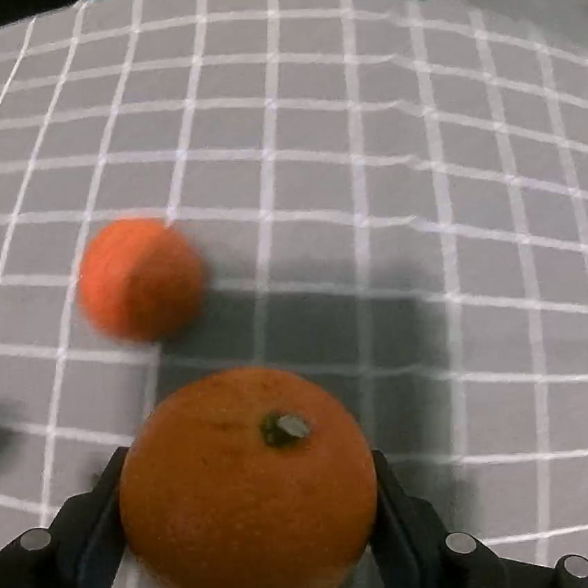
Q1. Explaining to a person looking back at the camera: is the bright orange at [252, 517] on their right or left relative to the smaller orange at [141, 277]?
A1. left

Q2. Suppose a depth sensor's output is colored so far things are bright and near things are dark. Which of the smaller orange at [141, 277] or the bright orange at [252, 517] shows up brighter?
A2. the smaller orange

Q3. Would the smaller orange at [141, 277] lead if the smaller orange at [141, 277] and the bright orange at [252, 517] got reeled in toward the camera together?
A3. no

Q4. Which side of the smaller orange at [141, 277], right or left in the camera view, faces away from the bright orange at [252, 517]?
A4. left

